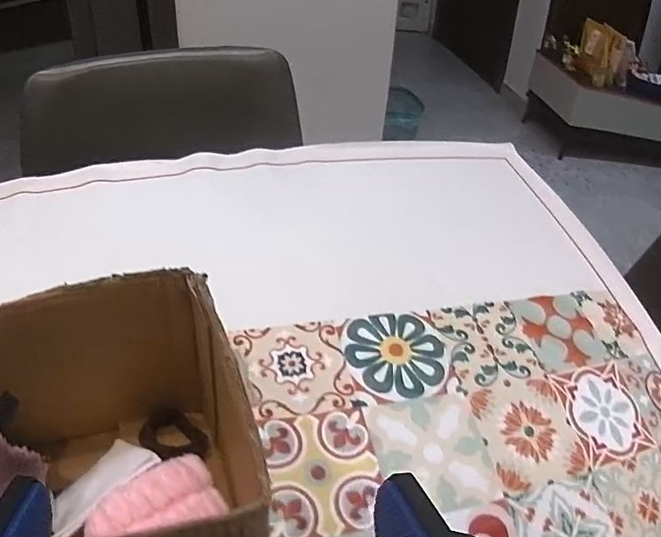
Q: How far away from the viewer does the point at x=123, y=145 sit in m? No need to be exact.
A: Approx. 0.7 metres.
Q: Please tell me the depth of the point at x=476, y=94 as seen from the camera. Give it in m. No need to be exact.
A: Approx. 2.8 metres.
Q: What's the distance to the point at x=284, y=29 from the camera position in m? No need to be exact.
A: Approx. 1.4 metres.
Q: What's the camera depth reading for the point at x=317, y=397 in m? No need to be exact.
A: Approx. 0.4 metres.
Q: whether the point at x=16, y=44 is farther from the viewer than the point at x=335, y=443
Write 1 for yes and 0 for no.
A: 1
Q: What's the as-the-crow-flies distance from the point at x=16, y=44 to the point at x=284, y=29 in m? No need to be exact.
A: Approx. 2.5 metres.
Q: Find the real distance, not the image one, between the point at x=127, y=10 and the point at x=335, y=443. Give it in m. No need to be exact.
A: Approx. 1.4 metres.
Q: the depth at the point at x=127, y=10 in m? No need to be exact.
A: Approx. 1.4 metres.
